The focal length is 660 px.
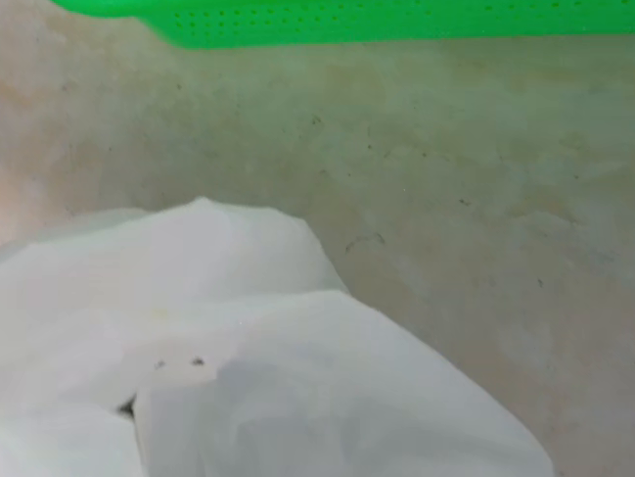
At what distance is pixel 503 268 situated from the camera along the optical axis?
11.83 inches

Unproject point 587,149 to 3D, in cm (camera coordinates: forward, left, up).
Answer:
(30.7, -10.1, 3.5)

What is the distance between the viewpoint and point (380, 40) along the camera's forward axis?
334 millimetres

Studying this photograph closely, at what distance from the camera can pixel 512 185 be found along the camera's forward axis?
0.308 m

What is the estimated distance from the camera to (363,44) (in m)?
0.335

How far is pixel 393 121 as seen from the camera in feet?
1.062

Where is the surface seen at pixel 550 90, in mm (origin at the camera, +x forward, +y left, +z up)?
(316, -91, 59)

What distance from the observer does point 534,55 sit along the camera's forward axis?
320 millimetres

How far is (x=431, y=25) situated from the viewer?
0.306 metres

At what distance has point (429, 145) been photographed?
0.319 meters

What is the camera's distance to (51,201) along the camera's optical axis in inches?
13.42
